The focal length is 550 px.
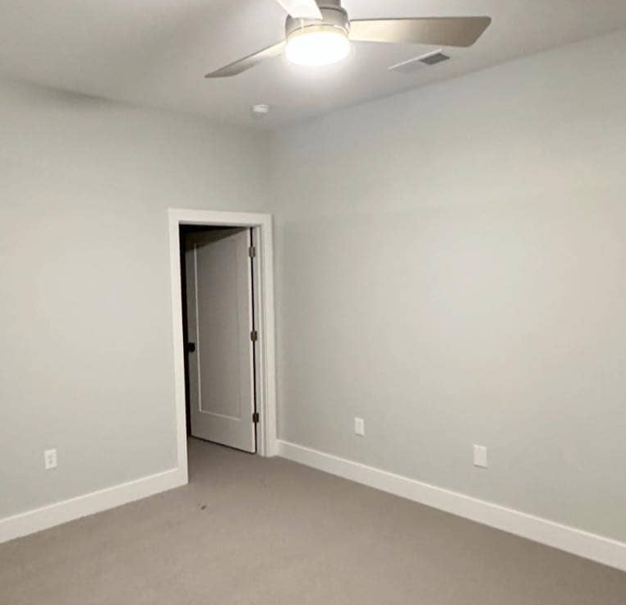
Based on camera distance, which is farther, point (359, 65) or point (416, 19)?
point (359, 65)

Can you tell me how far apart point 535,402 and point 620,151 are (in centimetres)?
134

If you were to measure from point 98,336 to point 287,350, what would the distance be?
1.56m

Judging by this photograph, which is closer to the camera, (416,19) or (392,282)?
(416,19)

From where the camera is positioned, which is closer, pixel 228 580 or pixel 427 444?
pixel 228 580

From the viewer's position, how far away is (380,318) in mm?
3765

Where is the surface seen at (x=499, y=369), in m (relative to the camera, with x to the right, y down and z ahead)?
(1.03, 0.37, 3.26)

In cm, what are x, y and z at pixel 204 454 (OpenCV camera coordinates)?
(-92, 126, 454)

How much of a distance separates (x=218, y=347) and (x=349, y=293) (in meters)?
1.42

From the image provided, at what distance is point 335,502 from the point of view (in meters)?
3.62

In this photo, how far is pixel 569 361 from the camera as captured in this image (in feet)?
9.87

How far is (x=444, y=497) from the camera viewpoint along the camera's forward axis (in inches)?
140

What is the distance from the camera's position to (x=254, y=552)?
9.71ft

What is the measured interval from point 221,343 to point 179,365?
894mm

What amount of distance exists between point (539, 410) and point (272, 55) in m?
2.31

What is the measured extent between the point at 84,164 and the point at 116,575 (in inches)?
91.6

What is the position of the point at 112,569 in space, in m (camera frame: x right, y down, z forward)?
(-1.03, 1.36, 2.73)

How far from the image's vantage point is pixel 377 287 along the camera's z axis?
376cm

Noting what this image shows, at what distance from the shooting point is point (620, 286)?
9.28 feet

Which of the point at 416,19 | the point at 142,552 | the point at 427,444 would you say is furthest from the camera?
the point at 427,444

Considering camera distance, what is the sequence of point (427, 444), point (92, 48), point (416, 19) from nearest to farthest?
point (416, 19)
point (92, 48)
point (427, 444)

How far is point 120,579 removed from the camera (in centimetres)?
265

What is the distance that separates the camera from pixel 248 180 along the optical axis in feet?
13.8
